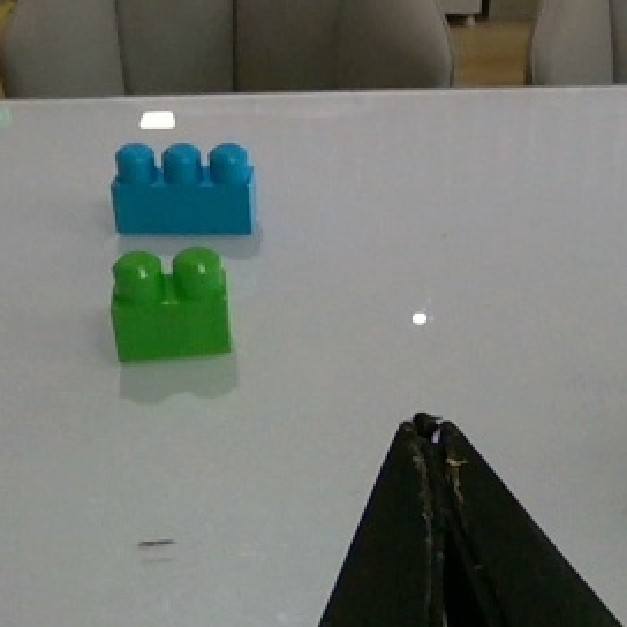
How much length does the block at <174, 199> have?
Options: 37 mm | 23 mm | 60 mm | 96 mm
96 mm
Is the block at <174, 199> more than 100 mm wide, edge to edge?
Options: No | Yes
No
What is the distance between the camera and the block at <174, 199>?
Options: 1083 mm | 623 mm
623 mm
